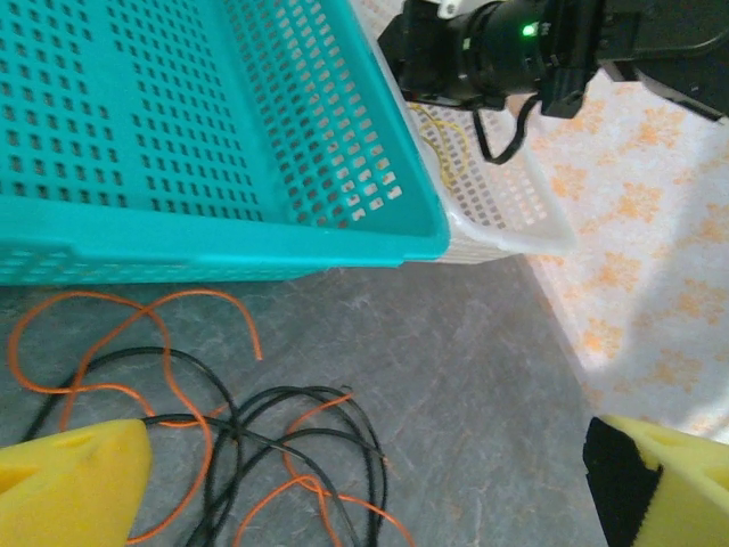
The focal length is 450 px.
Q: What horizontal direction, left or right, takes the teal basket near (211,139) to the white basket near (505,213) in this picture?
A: right
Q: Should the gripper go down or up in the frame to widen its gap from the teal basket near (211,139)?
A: down
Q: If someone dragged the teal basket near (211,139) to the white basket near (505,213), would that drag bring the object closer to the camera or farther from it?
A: farther
